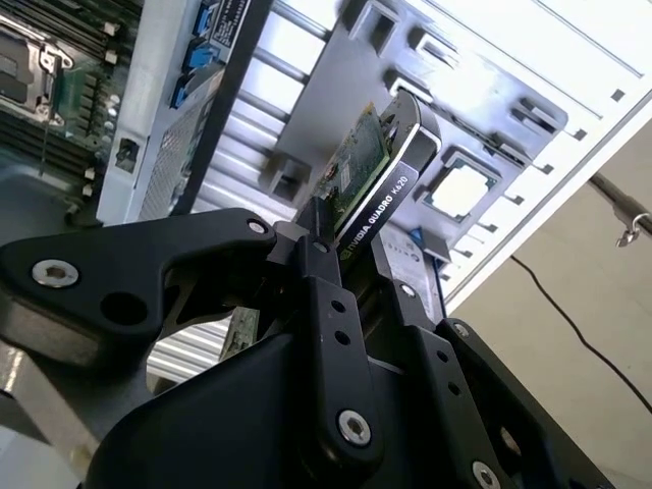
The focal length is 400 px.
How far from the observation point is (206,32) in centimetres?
21.1

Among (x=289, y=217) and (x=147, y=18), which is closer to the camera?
(x=147, y=18)

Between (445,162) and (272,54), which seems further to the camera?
(445,162)

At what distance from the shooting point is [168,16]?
175mm

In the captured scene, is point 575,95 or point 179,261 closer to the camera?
point 179,261

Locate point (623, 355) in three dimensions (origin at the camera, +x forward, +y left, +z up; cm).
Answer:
(174.6, -131.1, -48.8)

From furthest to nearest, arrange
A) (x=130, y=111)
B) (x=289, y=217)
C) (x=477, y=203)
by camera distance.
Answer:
(x=289, y=217) > (x=477, y=203) > (x=130, y=111)

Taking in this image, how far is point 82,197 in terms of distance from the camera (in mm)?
393

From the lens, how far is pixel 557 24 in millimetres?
318

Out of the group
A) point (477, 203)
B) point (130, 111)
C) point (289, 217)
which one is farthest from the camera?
point (289, 217)

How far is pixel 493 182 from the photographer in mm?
379

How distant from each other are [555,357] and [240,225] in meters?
2.05

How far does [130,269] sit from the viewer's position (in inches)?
2.90

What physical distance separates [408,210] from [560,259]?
4.307ft

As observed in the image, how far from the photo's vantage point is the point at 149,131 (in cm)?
20.7

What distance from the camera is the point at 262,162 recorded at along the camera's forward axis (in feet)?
1.31

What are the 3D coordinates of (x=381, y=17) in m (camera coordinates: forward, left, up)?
(0.302, -0.043, 0.171)

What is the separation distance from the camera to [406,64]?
1.098ft

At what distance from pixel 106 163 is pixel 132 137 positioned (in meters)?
0.21

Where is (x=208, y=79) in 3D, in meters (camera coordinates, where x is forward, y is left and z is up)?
(0.290, 0.084, 0.118)

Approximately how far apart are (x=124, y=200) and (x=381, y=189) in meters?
0.17

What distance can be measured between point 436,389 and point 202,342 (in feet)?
1.75

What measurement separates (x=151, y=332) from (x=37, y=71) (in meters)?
0.38
